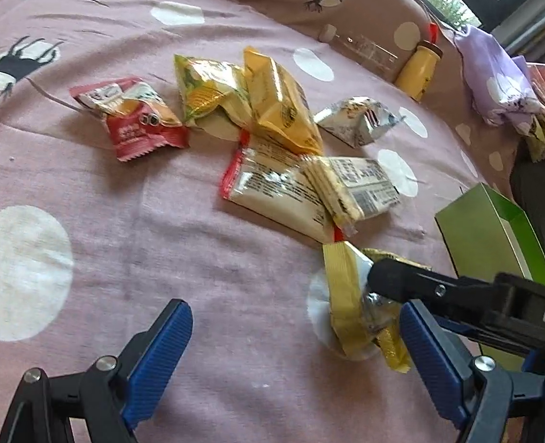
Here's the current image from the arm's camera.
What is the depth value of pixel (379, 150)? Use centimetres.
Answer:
Its depth is about 32.0 cm.
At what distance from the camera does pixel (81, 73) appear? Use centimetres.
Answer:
About 17.1 cm.
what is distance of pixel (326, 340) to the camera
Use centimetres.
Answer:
Roughly 16.4 cm.
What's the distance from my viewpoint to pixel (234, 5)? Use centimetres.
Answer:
The camera is 36.2 cm from pixel (234, 5).
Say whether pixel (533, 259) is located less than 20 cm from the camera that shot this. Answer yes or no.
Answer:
no
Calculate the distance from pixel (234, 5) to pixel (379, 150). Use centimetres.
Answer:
Somewhere around 31.5 cm.
